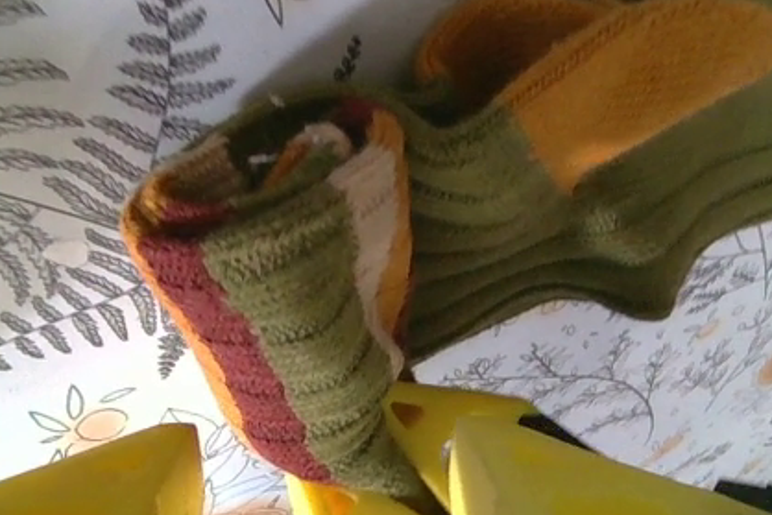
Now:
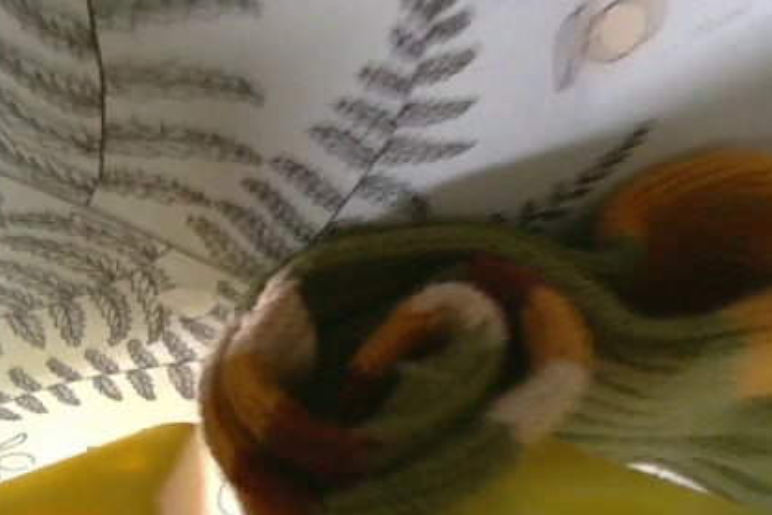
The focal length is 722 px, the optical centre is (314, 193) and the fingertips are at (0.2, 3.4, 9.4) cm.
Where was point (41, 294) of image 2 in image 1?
out of view
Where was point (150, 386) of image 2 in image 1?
[63, 339]
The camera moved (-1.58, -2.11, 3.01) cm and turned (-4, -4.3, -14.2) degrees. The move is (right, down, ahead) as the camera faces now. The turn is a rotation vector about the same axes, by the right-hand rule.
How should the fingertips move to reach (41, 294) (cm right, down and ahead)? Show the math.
Same point in image 1: out of view, so can't triangulate
Estimated depth ~ 8.4 cm
Right of the camera = (x - centre x) * depth / focal length = (41 - 314) * 8.4 / 722 = -3.2 cm
Down from the camera = (y - centre y) * depth / focal length = (294 - 193) * 8.4 / 722 = 1.2 cm
From the fingertips = (right, down, depth) - fingertips = (-3.2, 1.2, 8.4) - (0.2, 3.4, 9.4) = (-3.4, -2.2, -1.0) cm
Between the fingers? no
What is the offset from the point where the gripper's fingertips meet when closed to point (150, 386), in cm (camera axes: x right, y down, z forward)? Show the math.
Same point in image 1: (63, 339)
Lens distortion: small
Without the rotation = (63, 339) rotated by (4, 4.3, 14.2) degrees = (103, 228)
Shift in y = 228 - 386 = -158 px
Pixels from centre = 228 - 193 = 35 px
Depth = (focal length * move down - pixels from centre * move ahead) / shift = (722 * (-2.11) - 35 * 3.01) / (-158) = (-1523.42 - 105.35) / (-158) = -1628.77 / (-158) = 10.3 cm
Right of the camera = (x - centre x) * depth / focal length = (150 - 314) * 10.3 / 722 = -2.3 cm
Down from the camera = (y - centre y) * depth / focal length = (386 - 193) * 10.3 / 722 = 2.8 cm
From the fingertips = (right, down, depth) - fingertips = (-2.3, 2.8, 10.3) - (0.2, 3.4, 9.4) = (-2.5, -0.6, 0.9) cm
Between the fingers? maybe
